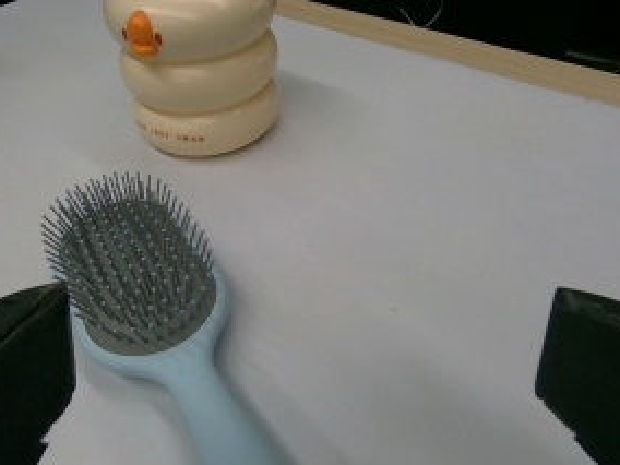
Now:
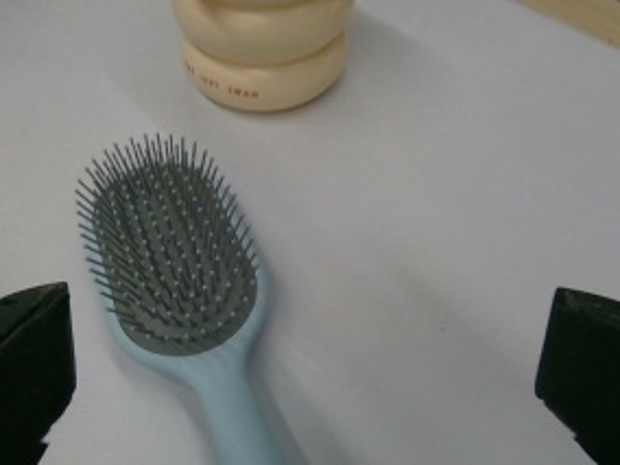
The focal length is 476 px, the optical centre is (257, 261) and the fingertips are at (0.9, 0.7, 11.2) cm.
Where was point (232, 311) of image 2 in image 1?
[194, 308]
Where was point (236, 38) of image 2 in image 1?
[179, 90]
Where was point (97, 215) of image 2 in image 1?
[63, 244]
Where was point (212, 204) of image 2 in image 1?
[172, 224]
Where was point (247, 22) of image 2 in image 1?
[187, 76]
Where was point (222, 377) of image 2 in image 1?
[190, 368]
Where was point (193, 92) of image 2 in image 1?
[146, 148]
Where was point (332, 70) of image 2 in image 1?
[269, 115]
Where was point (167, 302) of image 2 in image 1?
[131, 307]
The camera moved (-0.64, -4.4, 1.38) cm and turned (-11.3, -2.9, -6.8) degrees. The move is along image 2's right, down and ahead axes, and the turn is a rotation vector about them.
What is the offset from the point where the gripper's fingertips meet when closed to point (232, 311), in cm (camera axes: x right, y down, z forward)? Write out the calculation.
In image 1: (194, 308)
Lens distortion: small
Without the rotation = (194, 308) rotated by (11.3, 2.9, 6.8) degrees = (219, 208)
Parallax in y = 208 − 311 = -103 px
Pixels from centre = 208 − 261 = -53 px
Depth = (focal length × move down − pixels from centre × move ahead) / parallax = (476 × (-4.4) − (-53) × 1.38) / (-103) = (-2094.4 − (-73.14)) / (-103) = -2021.26 / (-103) = 19.6 cm
Right of the camera = (x − centre x) × depth / focal length = (232 − 257) × 19.6 / 476 = -1.0 cm
Down from the camera = (y − centre y) × depth / focal length = (311 − 261) × 19.6 / 476 = 2.1 cm
Offset = (right, down, depth) − fingertips = (-1.0, 2.1, 19.6) − (0.9, 0.7, 11.2) = (-1.9, 1.4, 8.4) cm
Is that point where the fingertips would close? no
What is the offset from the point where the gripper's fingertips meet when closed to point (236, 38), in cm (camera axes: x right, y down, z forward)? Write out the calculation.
In image 1: (179, 90)
Lens distortion: small
Without the rotation = (179, 90) rotated by (11.3, 2.9, 6.8) degrees = (226, -32)
Parallax in y = -32 − 38 = -70 px
Pixels from centre = -32 − 261 = -293 px
Depth = (focal length × move down − pixels from centre × move ahead) / parallax = (476 × (-4.4) − (-293) × 1.38) / (-70) = (-2094.4 − (-404.34)) / (-70) = -1690.06 / (-70) = 24.1 cm
Right of the camera = (x − centre x) × depth / focal length = (236 − 257) × 24.1 / 476 = -1.1 cm
Down from the camera = (y − centre y) × depth / focal length = (38 − 261) × 24.1 / 476 = -11.3 cm
Offset = (right, down, depth) − fingertips = (-1.1, -11.3, 24.1) − (0.9, 0.7, 11.2) = (-2.0, -12.0, 12.9) cm
Is that point where the fingertips would close? no
